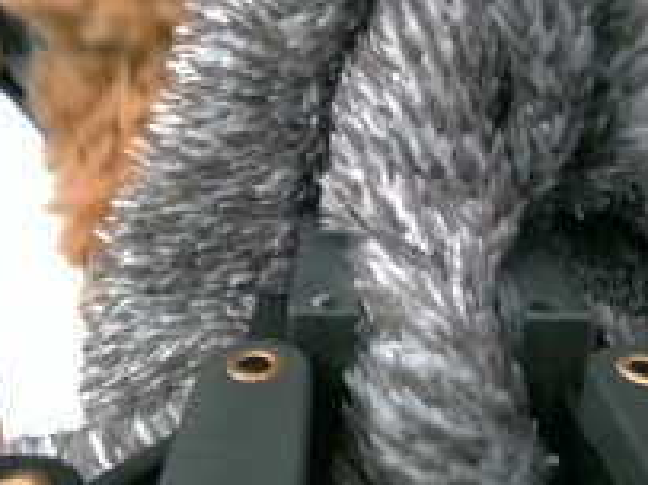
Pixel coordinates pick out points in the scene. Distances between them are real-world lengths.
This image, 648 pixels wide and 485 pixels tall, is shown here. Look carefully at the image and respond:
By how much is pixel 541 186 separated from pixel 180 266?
4.9 centimetres

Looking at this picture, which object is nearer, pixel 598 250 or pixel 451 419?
pixel 451 419

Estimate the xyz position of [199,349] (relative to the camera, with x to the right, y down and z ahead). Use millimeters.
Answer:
(-17, 14, 96)

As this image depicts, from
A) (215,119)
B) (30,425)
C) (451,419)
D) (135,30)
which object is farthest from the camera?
(30,425)

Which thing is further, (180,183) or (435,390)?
(180,183)

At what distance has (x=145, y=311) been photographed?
9.8cm

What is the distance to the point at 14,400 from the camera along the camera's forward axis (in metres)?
0.300

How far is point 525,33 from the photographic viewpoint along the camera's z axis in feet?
0.248

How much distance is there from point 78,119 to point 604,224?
0.121 metres

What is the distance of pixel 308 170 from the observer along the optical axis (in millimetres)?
93

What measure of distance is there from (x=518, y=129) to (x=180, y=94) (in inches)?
1.75

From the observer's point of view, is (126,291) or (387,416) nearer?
(387,416)

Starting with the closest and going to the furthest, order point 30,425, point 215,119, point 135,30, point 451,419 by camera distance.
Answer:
point 451,419 → point 215,119 → point 135,30 → point 30,425

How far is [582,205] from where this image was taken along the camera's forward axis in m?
0.091

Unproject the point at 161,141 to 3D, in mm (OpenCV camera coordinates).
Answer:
(-22, -14, 95)

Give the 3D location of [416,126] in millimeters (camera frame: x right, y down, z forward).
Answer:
(11, -14, 81)

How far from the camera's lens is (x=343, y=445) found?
77 millimetres

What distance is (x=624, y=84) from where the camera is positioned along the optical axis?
3.10 inches

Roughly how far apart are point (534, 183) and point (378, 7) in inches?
1.14

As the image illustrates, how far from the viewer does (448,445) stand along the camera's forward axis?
0.070m

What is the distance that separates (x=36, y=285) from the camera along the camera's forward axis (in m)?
0.344
